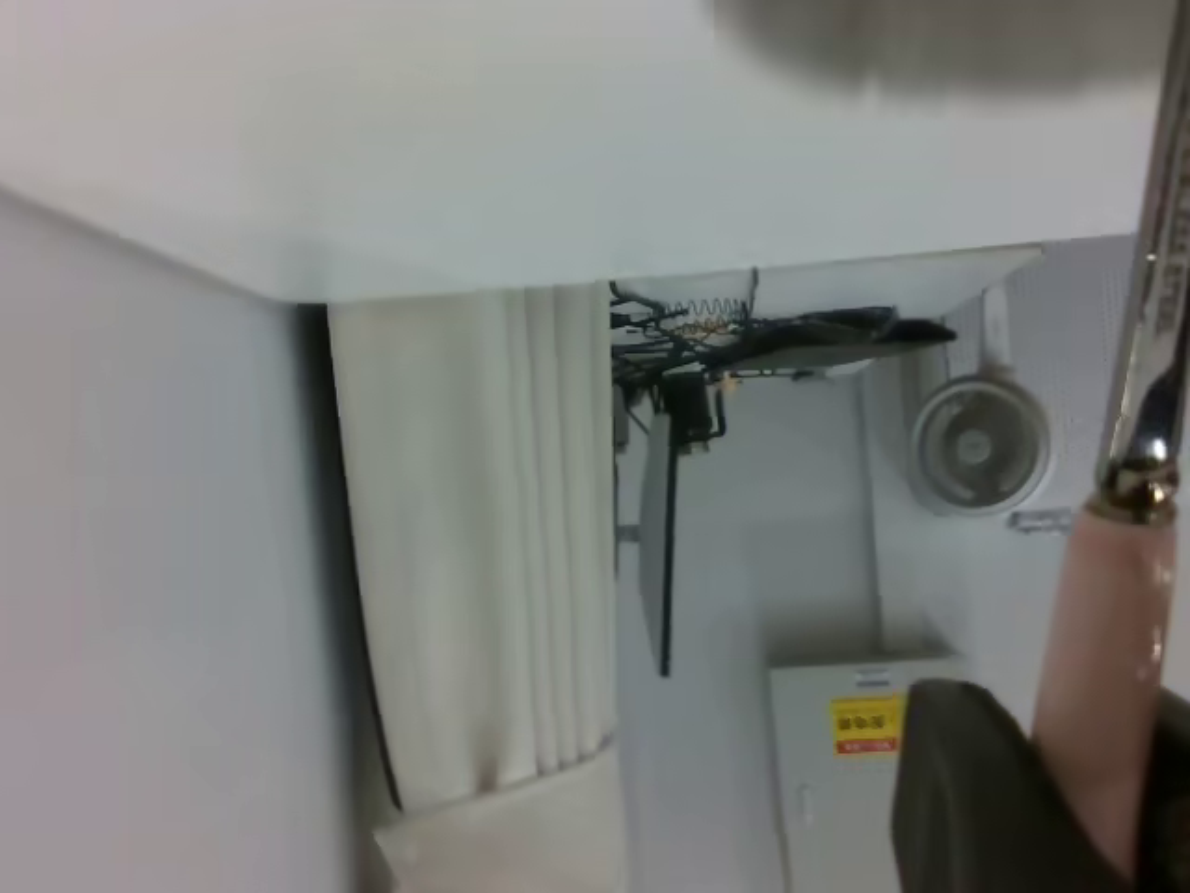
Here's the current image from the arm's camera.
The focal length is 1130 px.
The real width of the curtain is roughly 0.2 metres.
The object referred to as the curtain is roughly 0.3 metres long.
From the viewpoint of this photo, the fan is 2.6 metres away.
